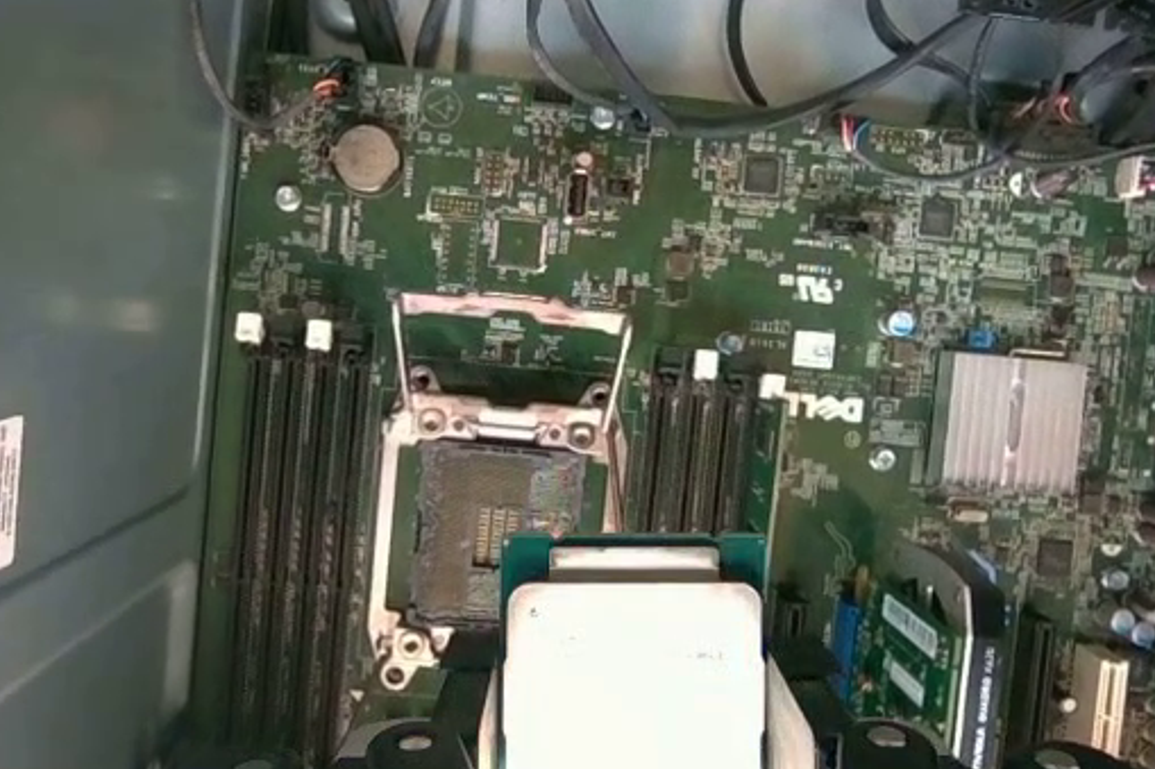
- How broad is the silver heatsink at (1006, 409)?
- 4.7 centimeters
- Report the depth value at the silver heatsink at (1006, 409).
- 28.4 centimeters
